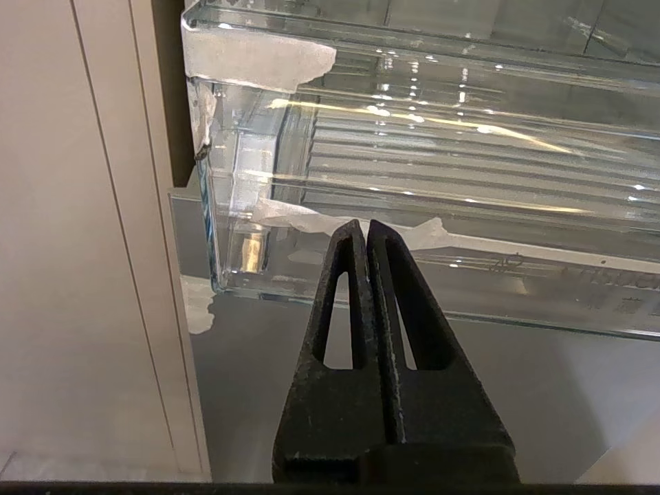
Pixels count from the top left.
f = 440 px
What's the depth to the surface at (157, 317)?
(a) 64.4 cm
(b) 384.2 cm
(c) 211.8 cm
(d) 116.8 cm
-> (a) 64.4 cm
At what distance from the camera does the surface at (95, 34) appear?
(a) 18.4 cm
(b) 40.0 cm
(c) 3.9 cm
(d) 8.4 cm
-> (b) 40.0 cm
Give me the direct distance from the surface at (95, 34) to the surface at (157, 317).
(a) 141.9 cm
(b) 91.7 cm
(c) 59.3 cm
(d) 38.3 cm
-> (d) 38.3 cm
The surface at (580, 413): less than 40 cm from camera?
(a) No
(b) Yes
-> (a) No
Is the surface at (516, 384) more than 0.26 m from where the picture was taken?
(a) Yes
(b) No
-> (a) Yes
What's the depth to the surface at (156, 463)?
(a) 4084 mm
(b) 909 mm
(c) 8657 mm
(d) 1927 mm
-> (b) 909 mm
